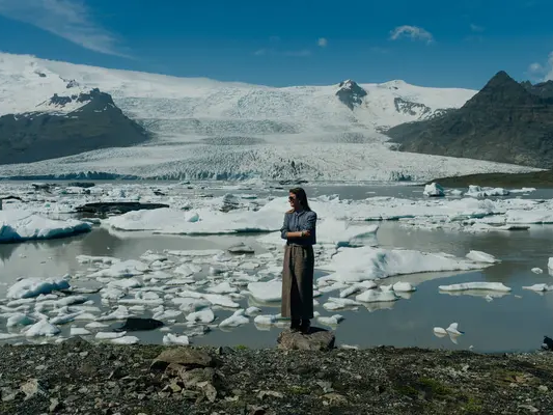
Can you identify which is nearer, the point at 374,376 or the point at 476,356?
the point at 374,376

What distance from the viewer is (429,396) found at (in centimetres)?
412

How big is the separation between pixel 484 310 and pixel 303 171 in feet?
177

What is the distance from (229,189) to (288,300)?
44846mm

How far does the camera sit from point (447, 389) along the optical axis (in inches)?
169

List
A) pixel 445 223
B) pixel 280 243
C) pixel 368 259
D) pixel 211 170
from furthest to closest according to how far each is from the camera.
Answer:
pixel 211 170
pixel 445 223
pixel 280 243
pixel 368 259

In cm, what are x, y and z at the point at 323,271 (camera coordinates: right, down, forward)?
(114, 156, 1333)

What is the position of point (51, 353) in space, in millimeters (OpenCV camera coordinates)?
(-2098, 1359, 5129)

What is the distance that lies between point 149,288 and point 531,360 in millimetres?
7472

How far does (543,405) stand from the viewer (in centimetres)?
403

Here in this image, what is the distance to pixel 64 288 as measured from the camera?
433 inches

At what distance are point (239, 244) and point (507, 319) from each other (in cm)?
1074

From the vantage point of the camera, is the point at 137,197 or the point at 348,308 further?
the point at 137,197

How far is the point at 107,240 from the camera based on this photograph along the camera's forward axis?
65.7 ft

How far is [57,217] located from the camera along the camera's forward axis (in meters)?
27.8

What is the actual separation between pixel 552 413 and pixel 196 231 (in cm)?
1862

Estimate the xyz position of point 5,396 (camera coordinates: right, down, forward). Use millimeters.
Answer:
(-1872, 1309, 3810)

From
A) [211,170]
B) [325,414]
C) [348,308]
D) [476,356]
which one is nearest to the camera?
[325,414]

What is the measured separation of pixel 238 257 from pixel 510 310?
788cm

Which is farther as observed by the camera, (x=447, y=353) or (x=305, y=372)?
(x=447, y=353)

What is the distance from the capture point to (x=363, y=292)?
1084cm

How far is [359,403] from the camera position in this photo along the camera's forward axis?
3.90 m

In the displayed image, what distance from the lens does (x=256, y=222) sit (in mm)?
22581
